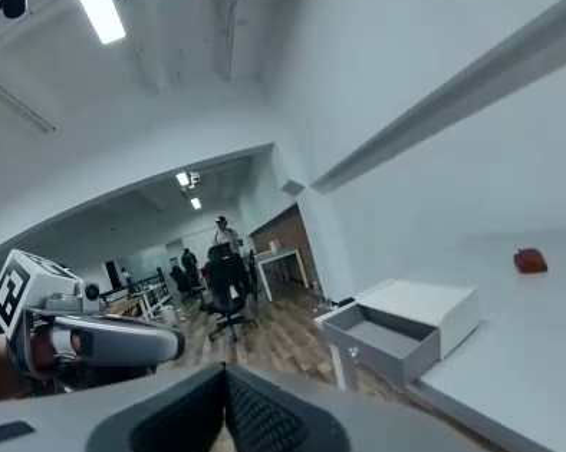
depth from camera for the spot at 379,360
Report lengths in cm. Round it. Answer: about 32 centimeters
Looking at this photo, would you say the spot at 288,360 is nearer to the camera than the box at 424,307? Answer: no
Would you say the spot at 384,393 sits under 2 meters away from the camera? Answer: yes
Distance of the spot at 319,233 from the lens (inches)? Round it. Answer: about 98 inches
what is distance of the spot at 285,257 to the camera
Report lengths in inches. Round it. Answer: about 175 inches
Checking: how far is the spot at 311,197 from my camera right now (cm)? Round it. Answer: about 247 centimeters
